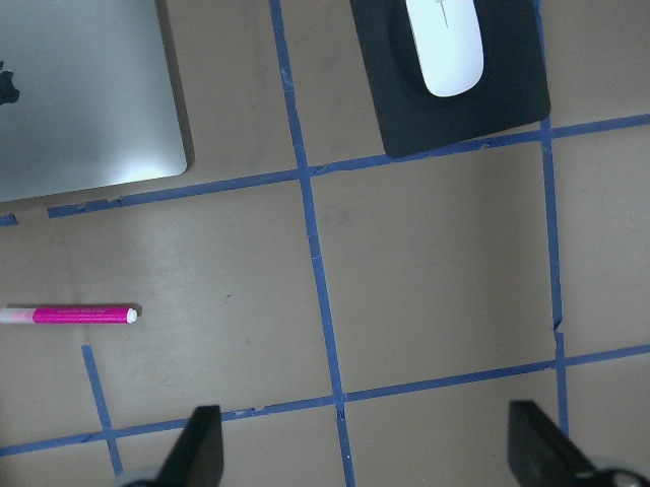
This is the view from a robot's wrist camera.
Find the distance between the point at x=377, y=55 and the camera. I need it in centimeters. Just the number.
44.3

Which one is closer to the lens, the point at x=151, y=105 or the point at x=438, y=410, in this image?
point at x=151, y=105

Estimate the camera's range to the point at x=423, y=58. I need it in centimeters. Just the number.
42.6

how far between the point at x=423, y=58 and the point at x=492, y=325
I need it in centimeters. Just the number.
27.6

